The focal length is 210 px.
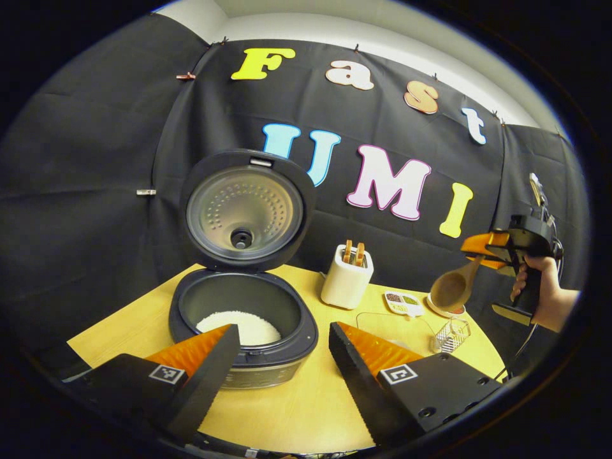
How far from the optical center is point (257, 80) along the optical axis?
2.338 ft

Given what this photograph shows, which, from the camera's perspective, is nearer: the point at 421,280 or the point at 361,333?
the point at 361,333

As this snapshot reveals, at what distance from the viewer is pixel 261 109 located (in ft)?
2.46

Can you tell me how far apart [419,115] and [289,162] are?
0.86 metres

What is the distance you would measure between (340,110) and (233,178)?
724 millimetres

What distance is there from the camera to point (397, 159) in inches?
30.28

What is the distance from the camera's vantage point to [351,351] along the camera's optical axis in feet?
0.32

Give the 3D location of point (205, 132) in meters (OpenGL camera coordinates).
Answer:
(-0.440, 0.502, -0.742)

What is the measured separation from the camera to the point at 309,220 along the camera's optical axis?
37.4 centimetres

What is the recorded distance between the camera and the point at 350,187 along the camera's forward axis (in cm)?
81.0

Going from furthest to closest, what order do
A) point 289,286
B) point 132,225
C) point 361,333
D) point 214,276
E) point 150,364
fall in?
point 132,225, point 289,286, point 214,276, point 361,333, point 150,364

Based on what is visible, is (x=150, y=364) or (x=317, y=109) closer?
(x=150, y=364)

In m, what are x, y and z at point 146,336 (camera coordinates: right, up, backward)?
(-0.307, -0.242, -0.253)

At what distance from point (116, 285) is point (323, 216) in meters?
1.00

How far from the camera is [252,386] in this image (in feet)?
0.65

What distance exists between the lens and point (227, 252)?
36.5 cm

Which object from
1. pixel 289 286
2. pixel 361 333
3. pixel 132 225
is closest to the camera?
pixel 361 333

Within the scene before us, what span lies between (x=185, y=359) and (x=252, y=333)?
0.31m

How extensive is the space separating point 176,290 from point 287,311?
205 mm

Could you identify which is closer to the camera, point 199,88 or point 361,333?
point 361,333

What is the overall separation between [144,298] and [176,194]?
2.001 feet

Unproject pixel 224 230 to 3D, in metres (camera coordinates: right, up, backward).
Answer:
(-0.148, -0.002, -0.347)

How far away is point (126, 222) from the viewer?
619 millimetres
